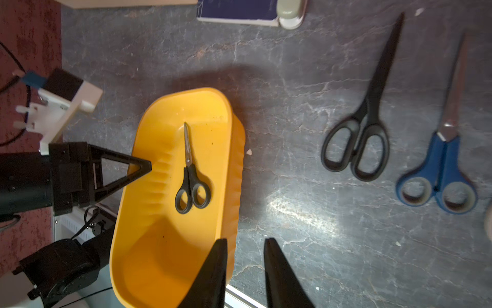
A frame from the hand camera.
If this photo were printed as a transparency, would the heaped scissors at 438,173 appear on the right or left when viewed face-up? right
Poking the dark-handled scissors at 368,109 so it moves away from the image's vertical centre line: right or left side? left
After rotating the image 180 degrees, would the heaped scissors at 438,173 be shown higher than the dark-handled scissors at 368,109? yes
